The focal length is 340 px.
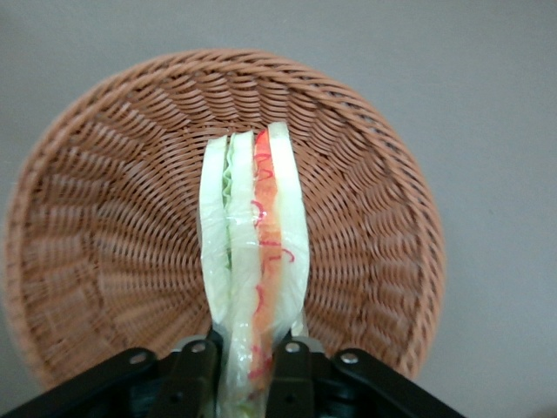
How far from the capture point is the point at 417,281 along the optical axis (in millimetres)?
225

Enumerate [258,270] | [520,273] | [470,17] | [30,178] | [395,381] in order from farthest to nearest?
[520,273] → [470,17] → [30,178] → [258,270] → [395,381]

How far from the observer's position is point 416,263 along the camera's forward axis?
0.738 ft

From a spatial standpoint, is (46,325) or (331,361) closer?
(331,361)

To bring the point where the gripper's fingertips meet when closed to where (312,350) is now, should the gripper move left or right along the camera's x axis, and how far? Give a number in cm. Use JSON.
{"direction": "right", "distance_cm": 2.3}

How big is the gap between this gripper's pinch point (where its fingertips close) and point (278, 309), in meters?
0.04

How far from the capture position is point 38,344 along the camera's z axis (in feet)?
0.76

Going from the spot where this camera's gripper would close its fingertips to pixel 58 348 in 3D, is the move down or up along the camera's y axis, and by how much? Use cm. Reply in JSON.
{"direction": "down", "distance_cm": 4.4}

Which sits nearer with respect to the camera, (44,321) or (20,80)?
(44,321)

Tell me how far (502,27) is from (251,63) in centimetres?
20.5

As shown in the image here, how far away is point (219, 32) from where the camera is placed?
0.26m

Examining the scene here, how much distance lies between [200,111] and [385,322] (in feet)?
0.67

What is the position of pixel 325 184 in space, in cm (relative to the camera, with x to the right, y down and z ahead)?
(3.4, -2.2, 25.7)

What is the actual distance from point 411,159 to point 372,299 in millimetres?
112

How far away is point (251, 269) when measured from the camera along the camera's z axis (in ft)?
0.44

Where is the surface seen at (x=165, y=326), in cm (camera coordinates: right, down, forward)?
(-9.2, 9.0, 26.8)

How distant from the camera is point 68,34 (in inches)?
10.20

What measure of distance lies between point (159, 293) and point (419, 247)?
19.7 cm

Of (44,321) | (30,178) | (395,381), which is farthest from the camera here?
(44,321)

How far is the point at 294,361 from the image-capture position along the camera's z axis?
0.356ft

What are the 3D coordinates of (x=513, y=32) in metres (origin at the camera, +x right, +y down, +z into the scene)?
(0.182, -0.141, 0.262)

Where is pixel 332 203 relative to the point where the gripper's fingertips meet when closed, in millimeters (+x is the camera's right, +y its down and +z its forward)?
(51, -60, 94)

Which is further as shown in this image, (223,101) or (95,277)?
(95,277)

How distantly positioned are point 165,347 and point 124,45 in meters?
0.24

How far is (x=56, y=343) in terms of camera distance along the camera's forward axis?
239mm

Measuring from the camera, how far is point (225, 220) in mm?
143
